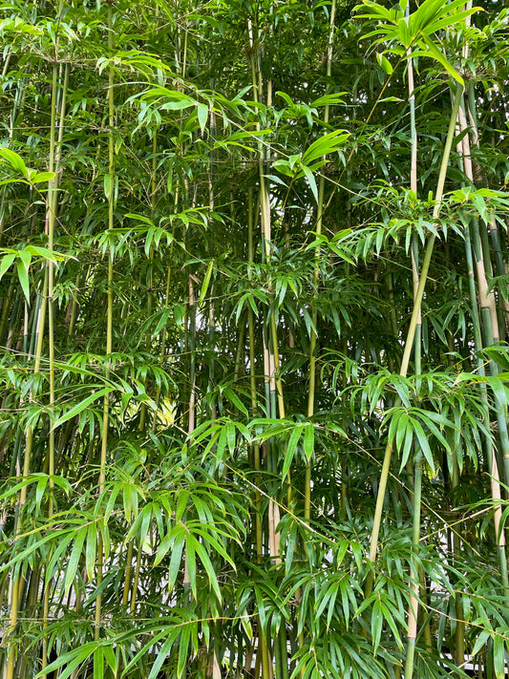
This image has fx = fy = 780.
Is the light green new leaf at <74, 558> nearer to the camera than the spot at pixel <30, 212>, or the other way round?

Of the spot at pixel <30, 212> and the light green new leaf at <74, 558>, the camera is closer to the light green new leaf at <74, 558>.

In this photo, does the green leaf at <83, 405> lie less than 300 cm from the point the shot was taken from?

Yes.

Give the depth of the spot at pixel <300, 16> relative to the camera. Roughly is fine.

The spot at pixel <300, 16> has a depth from the camera of 248 cm.

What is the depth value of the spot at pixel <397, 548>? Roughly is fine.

The spot at pixel <397, 548> lies at roughly 202 cm from the camera.

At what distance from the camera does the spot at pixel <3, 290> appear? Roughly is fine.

The spot at pixel <3, 290> appears at a camera distance of 286 cm.

